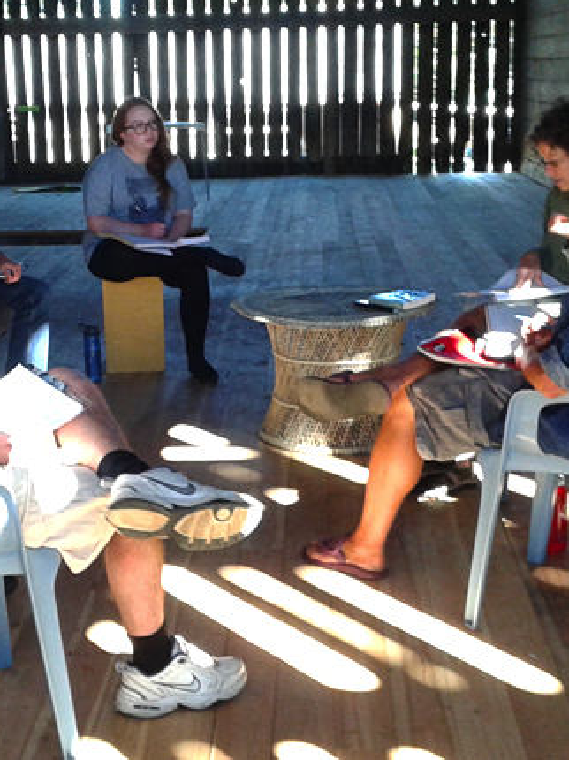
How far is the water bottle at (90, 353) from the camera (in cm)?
543.8
